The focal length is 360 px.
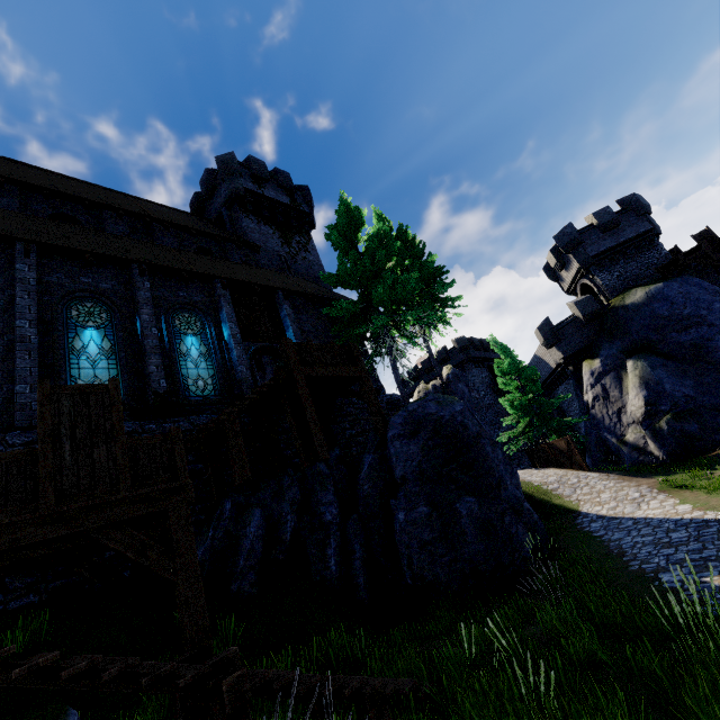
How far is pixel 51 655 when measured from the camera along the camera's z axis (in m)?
3.58

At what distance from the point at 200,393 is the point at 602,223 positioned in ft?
101

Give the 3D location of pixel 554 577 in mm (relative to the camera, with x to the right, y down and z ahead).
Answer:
(5180, 5811, 9609)

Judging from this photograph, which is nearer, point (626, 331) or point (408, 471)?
point (408, 471)

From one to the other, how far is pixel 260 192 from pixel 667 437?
95.3 ft

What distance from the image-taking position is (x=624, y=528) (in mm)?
11898

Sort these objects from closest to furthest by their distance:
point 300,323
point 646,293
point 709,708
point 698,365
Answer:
point 709,708, point 300,323, point 698,365, point 646,293

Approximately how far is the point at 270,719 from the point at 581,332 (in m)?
29.3

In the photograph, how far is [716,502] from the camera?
1099cm

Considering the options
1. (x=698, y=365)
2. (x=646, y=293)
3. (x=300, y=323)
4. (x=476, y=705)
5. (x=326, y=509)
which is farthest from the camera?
(x=646, y=293)

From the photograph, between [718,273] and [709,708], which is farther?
[718,273]

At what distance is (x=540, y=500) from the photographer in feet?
58.1

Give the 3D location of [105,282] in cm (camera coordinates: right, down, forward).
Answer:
(-862, -261, 1218)

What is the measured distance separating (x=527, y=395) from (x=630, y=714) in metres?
23.2

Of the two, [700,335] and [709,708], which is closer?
[709,708]

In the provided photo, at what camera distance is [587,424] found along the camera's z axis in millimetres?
25250

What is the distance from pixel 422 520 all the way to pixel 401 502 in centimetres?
83

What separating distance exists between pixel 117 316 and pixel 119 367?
73.4 inches

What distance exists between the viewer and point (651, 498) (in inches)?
529

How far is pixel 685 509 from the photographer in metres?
11.4

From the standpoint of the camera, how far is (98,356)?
10938mm

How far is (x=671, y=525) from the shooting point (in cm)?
1053

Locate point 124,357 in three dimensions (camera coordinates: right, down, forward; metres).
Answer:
(-7.42, -0.09, 11.34)
